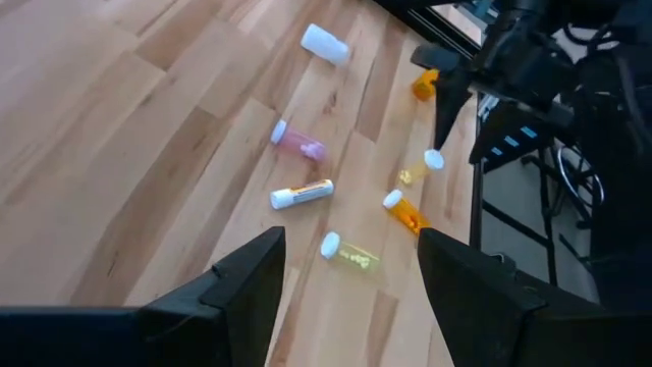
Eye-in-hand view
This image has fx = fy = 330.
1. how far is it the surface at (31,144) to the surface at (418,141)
17.8 inches
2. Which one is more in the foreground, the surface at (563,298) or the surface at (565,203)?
The surface at (563,298)
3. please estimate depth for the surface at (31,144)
10.8 inches
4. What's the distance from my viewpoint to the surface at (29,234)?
9.9 inches
